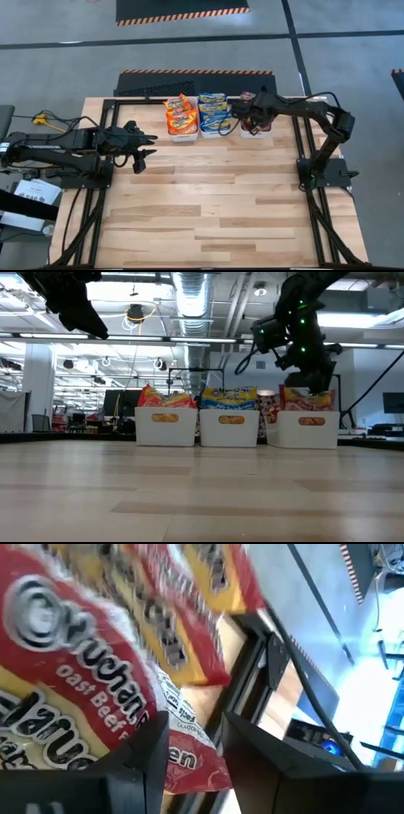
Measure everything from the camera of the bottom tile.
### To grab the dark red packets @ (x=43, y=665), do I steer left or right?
Left.

